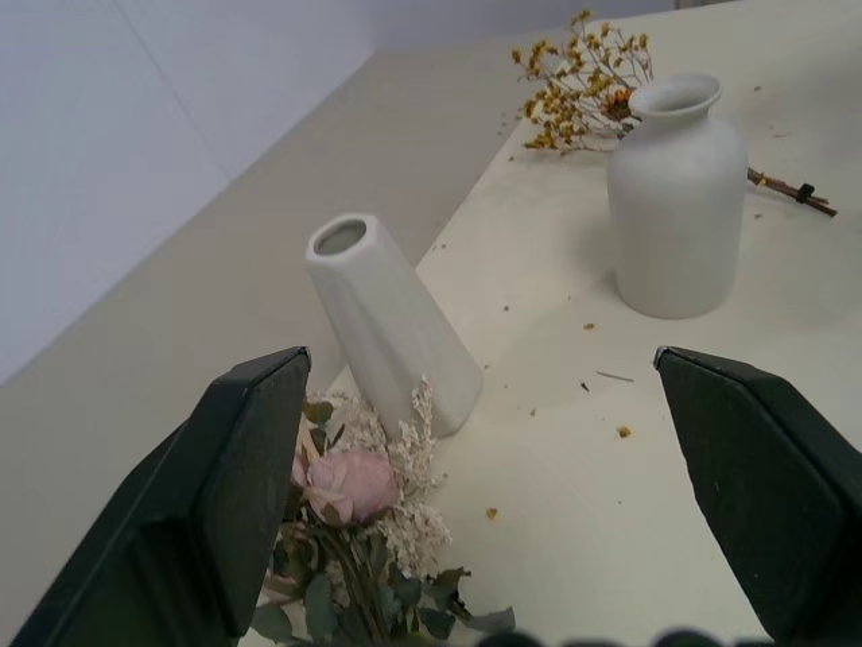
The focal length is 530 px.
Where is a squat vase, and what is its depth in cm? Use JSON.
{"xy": [678, 202], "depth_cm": 29.1}
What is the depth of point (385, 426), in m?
0.353
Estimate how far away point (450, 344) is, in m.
0.329
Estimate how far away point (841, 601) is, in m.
0.062
